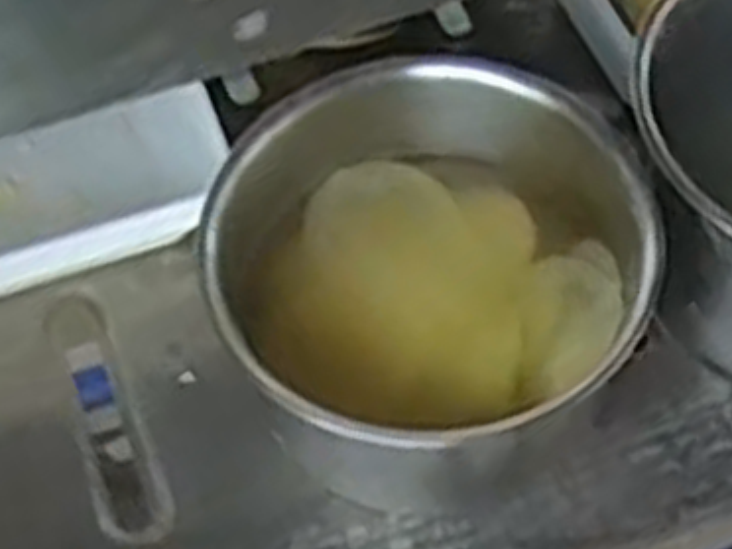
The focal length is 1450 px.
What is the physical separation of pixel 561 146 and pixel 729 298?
0.319 ft

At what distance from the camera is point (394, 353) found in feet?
1.937

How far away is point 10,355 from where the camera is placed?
2.112ft

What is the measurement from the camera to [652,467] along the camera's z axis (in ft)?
1.962

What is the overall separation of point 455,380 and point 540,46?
21.6 cm

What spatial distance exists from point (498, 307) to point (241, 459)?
0.124 m

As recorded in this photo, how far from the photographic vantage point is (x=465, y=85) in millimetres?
578

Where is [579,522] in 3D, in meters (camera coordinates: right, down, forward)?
(0.088, 0.102, 0.593)

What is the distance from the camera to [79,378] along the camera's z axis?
2.073ft

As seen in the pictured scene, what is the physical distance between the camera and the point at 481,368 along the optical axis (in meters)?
0.585

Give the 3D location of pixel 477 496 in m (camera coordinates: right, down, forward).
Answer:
(0.046, 0.091, 0.591)

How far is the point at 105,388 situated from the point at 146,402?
20 mm

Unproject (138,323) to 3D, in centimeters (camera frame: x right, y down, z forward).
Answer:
(-10.1, 2.2, 64.4)

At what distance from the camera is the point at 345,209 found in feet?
2.000

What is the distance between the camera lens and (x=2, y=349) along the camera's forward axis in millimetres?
647

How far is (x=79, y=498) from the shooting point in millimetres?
598

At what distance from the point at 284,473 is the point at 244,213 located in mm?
109

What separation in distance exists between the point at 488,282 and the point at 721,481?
0.420ft
